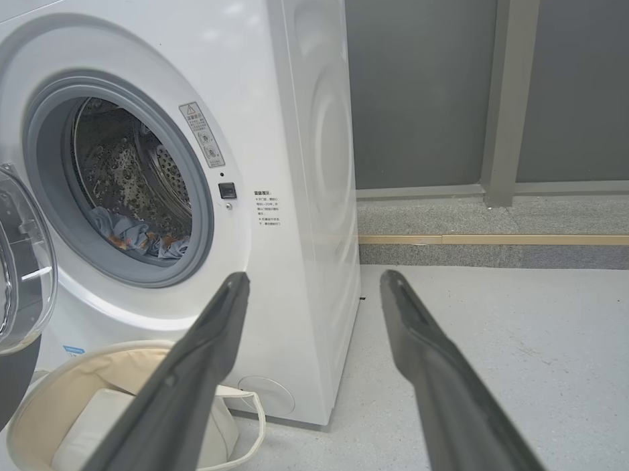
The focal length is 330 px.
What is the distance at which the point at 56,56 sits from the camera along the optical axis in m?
0.417

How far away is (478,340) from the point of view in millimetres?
797

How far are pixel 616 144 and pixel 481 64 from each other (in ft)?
1.779

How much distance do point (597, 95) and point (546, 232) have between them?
50.3 cm

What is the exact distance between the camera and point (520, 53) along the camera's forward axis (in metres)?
0.979

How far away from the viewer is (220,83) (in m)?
0.371

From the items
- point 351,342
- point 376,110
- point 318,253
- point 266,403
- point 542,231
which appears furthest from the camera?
point 376,110

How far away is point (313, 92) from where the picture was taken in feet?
1.533

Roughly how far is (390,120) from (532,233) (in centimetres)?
61.8

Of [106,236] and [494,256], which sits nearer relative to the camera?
[106,236]

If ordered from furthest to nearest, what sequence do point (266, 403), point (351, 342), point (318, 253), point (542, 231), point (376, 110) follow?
point (376, 110) → point (542, 231) → point (351, 342) → point (266, 403) → point (318, 253)

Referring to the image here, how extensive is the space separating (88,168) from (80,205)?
7.0cm

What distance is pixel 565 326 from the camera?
80.1cm

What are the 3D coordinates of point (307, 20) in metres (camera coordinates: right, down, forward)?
(-0.009, -0.289, 0.434)

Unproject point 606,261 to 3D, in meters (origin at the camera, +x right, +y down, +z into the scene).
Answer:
(0.875, 0.078, 0.957)

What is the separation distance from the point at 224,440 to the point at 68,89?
1.961ft

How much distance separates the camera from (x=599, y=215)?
3.416 feet

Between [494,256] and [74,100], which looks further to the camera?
[494,256]

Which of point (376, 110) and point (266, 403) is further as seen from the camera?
point (376, 110)

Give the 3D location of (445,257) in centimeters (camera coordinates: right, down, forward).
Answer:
(43.2, 7.4, 109.0)

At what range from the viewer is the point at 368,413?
652 mm

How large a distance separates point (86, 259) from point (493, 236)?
106.6 cm

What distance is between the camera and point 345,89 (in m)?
0.657
